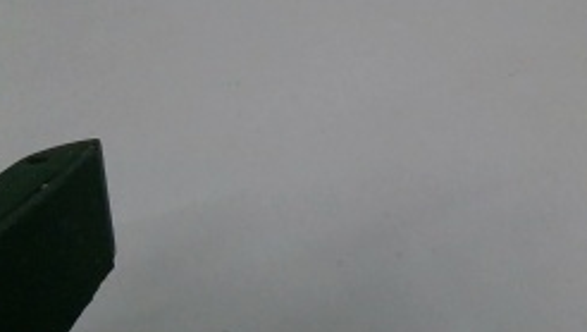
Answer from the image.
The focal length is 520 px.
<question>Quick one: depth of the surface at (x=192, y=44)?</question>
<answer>20.2 cm</answer>
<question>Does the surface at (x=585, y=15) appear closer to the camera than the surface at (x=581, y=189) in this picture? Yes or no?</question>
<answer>no</answer>
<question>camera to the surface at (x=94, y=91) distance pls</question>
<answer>18.5 cm</answer>
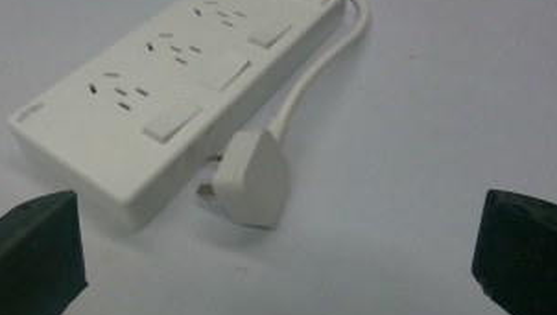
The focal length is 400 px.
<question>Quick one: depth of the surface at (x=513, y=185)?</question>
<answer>21.6 cm</answer>
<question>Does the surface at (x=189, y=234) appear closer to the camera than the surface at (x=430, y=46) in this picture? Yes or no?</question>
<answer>yes</answer>
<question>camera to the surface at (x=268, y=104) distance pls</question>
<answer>24.1 cm</answer>
